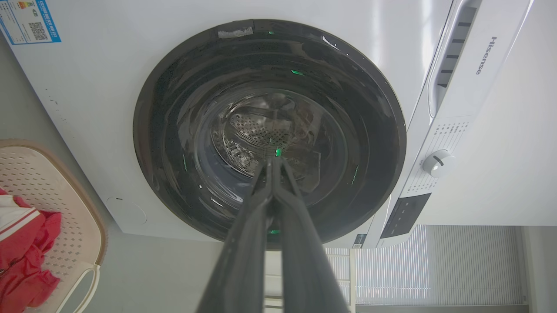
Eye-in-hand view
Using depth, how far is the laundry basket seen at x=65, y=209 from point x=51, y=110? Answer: 20.9 centimeters
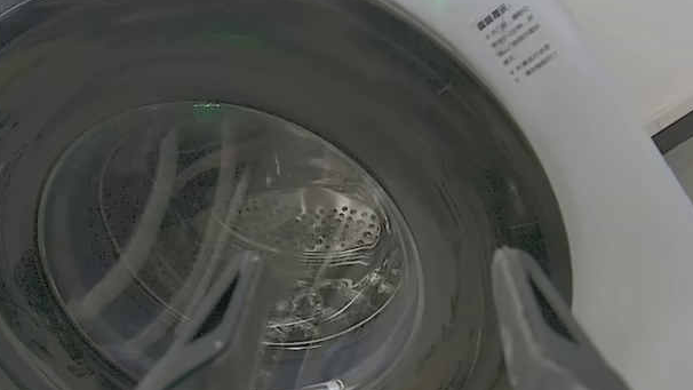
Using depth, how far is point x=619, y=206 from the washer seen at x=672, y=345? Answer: 14.3 centimeters
